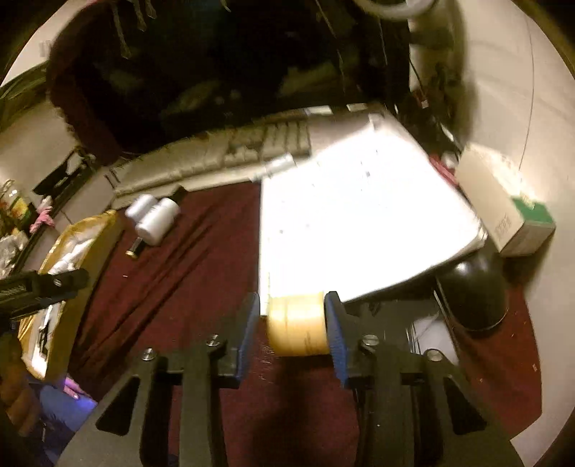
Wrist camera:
sensor-to-spot at pixel 290,157 distance ... 26 cm.
the spot at pixel 134,97 z-depth ... 30 cm.
depth at the spot at pixel 394,106 ... 28 cm.
camera-to-spot at pixel 412,240 distance ... 13 cm.
the spot at pixel 234,332 or the spot at pixel 349,115 in front ... The spot at pixel 234,332.
